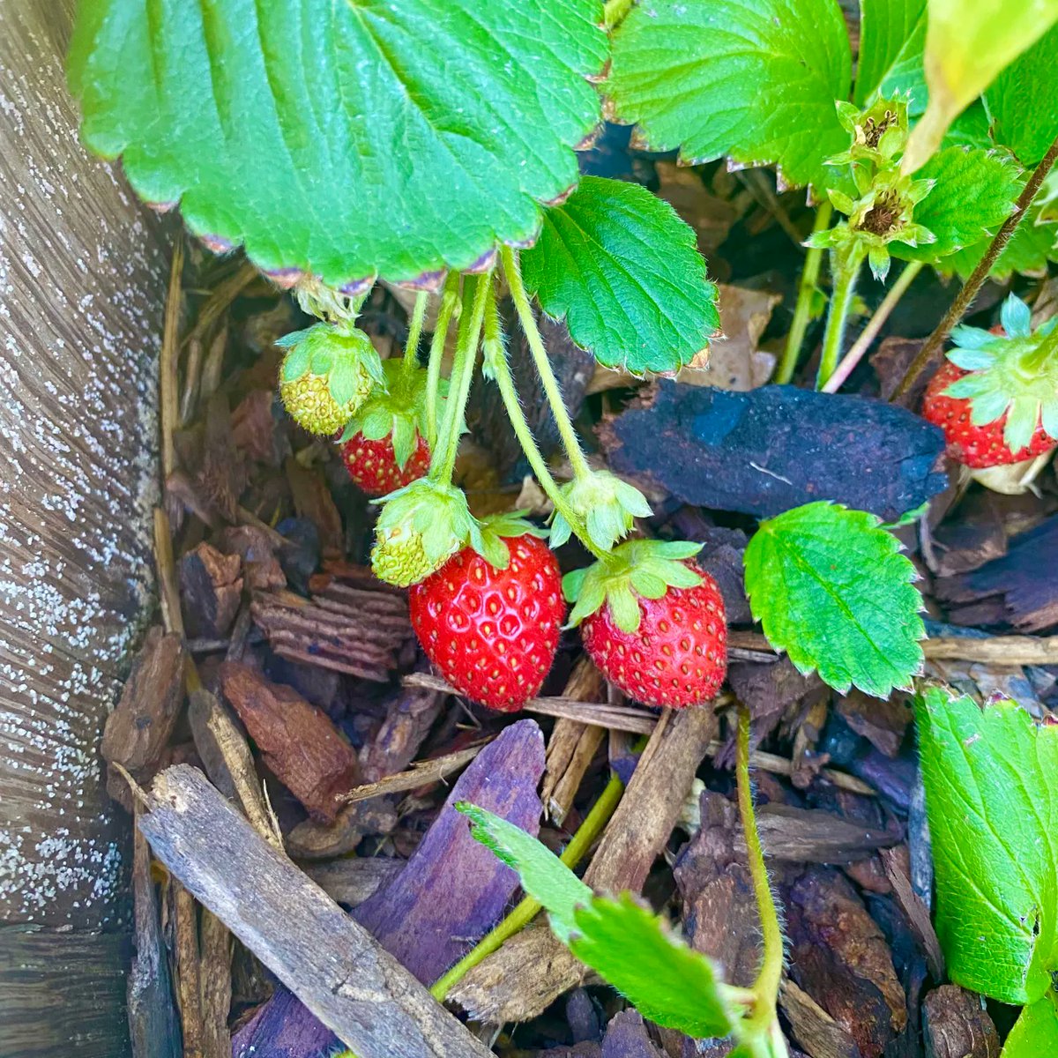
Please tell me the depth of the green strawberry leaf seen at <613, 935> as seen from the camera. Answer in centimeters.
About 19.5 cm.
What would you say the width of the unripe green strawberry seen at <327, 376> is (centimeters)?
That'd be about 1.8 cm.
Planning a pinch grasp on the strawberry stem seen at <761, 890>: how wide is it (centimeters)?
About 0.3 cm, judging by the image.
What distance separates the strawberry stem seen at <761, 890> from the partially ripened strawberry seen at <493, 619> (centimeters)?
approx 6.7 cm
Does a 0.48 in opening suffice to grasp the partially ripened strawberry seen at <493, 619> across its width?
no
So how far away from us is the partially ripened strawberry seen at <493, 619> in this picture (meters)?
0.256 m.
